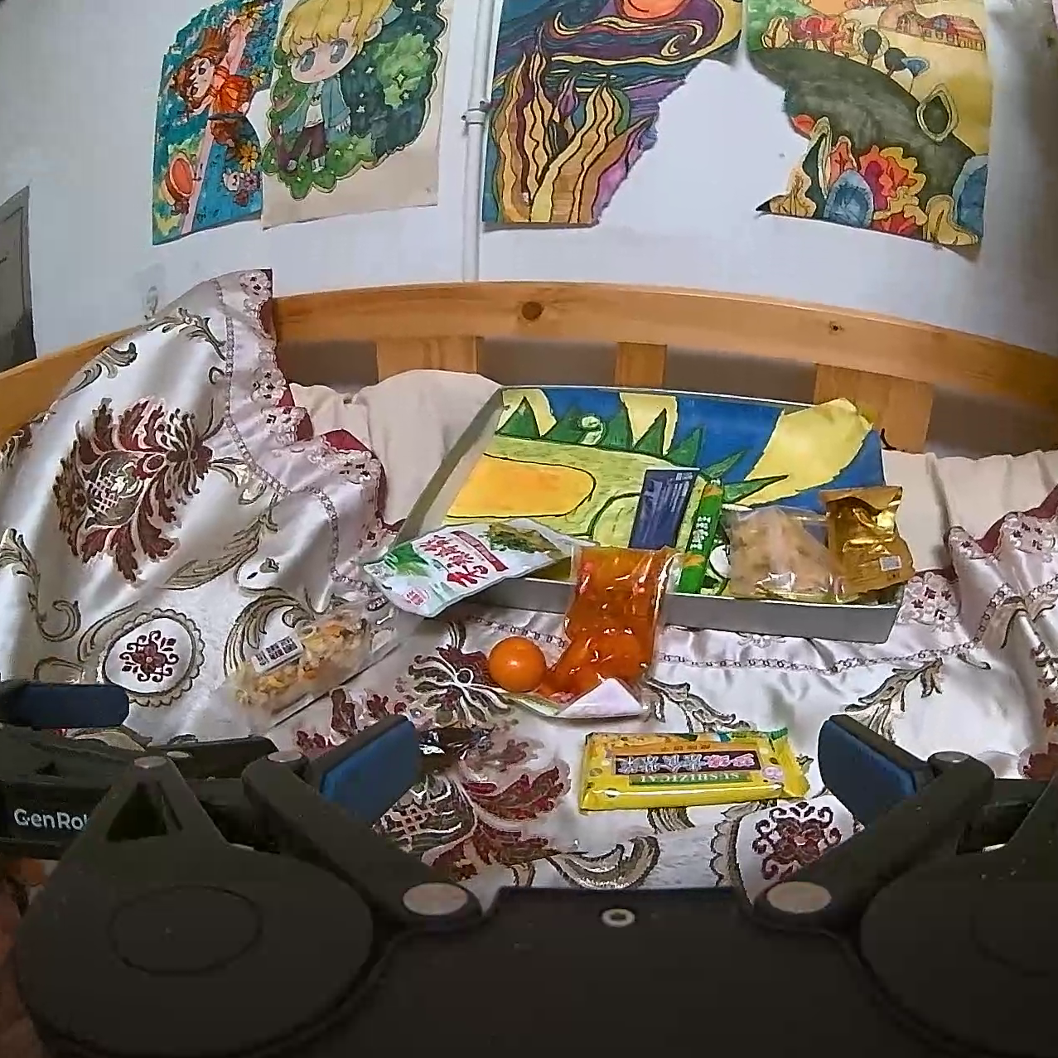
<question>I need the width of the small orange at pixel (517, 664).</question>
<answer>0.034 m</answer>
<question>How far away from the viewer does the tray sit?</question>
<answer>0.367 m</answer>
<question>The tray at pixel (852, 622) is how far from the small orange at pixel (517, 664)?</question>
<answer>0.206 m</answer>
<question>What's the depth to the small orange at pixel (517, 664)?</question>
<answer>0.349 m</answer>
